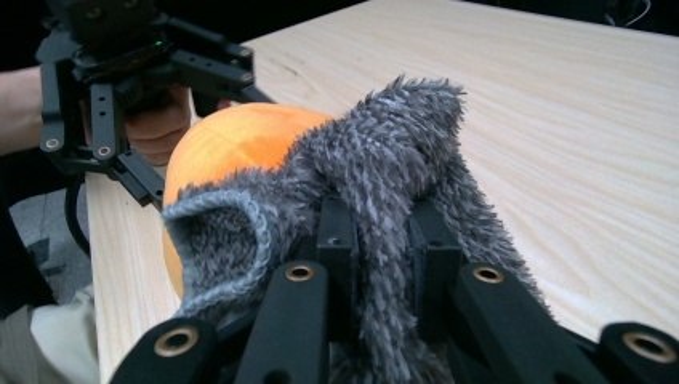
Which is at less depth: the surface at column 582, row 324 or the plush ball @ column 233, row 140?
The plush ball @ column 233, row 140.

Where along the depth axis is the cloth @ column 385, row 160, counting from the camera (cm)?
I'd estimate 8.8 cm.

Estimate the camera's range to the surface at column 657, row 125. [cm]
That's 27.4 cm.

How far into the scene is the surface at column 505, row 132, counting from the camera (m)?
I'd estimate 0.297 m.

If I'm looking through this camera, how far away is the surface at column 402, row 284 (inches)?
The depth is 3.1 in.

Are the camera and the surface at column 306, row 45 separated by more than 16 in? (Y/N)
Y

